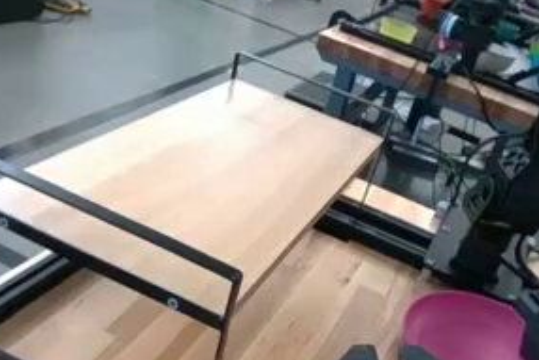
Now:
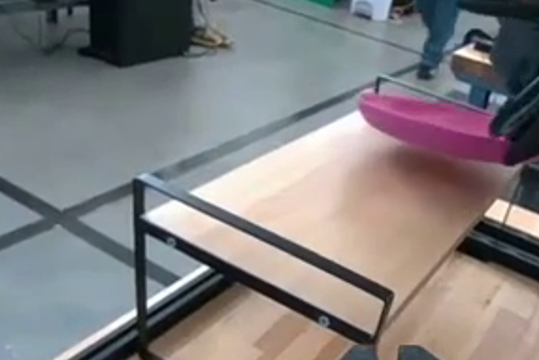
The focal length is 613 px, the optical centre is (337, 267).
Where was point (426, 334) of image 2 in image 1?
[286, 313]
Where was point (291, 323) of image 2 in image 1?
[144, 306]
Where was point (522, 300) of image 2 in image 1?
[380, 277]
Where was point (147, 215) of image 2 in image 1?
out of view
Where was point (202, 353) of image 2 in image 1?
[47, 341]
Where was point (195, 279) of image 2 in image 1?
[38, 263]
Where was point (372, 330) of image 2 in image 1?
[221, 312]
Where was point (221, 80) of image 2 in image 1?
[78, 48]
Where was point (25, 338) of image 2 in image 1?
out of view
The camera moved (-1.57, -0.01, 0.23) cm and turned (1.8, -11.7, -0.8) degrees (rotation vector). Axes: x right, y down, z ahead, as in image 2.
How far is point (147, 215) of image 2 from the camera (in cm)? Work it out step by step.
Match in image 1: out of view, so can't triangulate
Estimated depth ~ 44.6 cm
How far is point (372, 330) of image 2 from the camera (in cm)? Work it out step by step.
Match in image 1: (221, 312)
Lens distortion: small
With the camera's turn undone = (221, 312) rotated by (-1.8, 11.7, 0.8) degrees = (347, 330)
Shift in x = 347 - 372 = -25 px
Pixels from centre = 347 - 337 = 10 px
Depth = (focal length * move right - pixels from centre * move ahead) / shift = (613 * (-1.57) - 10 * 0.23) / (-25) = (-962.41 - 2.3) / (-25) = -964.71 / (-25) = 38.6 cm
